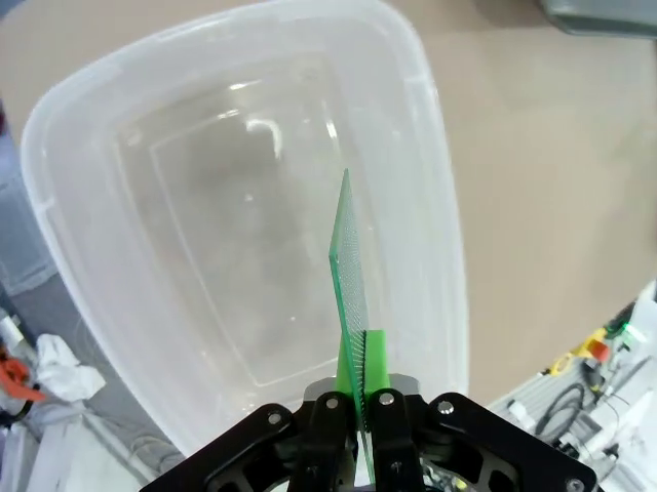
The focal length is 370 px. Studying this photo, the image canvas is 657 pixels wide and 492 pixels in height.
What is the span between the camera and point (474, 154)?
31.5 cm

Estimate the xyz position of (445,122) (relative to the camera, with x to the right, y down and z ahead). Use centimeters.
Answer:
(9.9, -11.0, 29.5)

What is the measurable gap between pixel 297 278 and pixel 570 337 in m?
0.444

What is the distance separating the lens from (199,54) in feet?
0.739

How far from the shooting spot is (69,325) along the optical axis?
1.063 meters

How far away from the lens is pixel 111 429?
4.085 ft

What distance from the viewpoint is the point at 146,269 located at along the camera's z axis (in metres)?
0.268

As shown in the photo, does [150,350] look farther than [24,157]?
Yes

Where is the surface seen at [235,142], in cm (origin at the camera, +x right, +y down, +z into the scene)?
(-6.7, -7.8, 25.5)

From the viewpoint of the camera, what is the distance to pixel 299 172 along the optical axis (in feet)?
0.903

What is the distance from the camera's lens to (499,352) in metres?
0.426

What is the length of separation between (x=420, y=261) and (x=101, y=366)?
1337mm

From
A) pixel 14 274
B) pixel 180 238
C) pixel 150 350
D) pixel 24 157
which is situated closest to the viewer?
pixel 24 157

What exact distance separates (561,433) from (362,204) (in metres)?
1.077

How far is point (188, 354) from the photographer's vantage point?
30.5cm

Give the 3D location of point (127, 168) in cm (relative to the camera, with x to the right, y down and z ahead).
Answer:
(-14.5, -6.0, 23.7)

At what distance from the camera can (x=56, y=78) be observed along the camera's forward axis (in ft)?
0.650

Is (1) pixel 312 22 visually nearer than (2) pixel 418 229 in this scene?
Yes

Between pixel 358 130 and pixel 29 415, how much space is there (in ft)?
5.618

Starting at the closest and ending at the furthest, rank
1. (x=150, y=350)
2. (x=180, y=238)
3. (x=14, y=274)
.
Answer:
(x=180, y=238) < (x=150, y=350) < (x=14, y=274)

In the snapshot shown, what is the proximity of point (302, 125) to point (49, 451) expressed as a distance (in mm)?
1546

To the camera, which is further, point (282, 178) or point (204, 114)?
point (282, 178)

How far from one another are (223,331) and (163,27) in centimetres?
24.8
